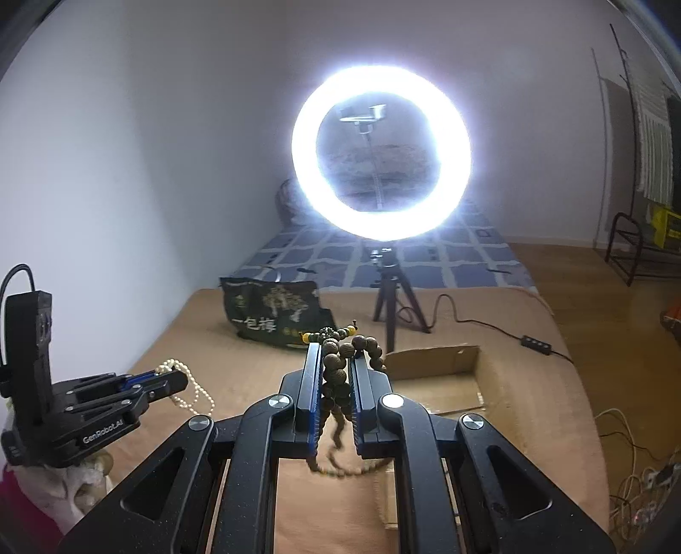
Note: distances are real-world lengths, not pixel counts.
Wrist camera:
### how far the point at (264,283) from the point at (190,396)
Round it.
roughly 27 centimetres

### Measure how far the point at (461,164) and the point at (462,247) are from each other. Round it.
roughly 62 centimetres

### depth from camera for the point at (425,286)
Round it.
roughly 66 centimetres

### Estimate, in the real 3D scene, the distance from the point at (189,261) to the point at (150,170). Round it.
roughly 31 centimetres

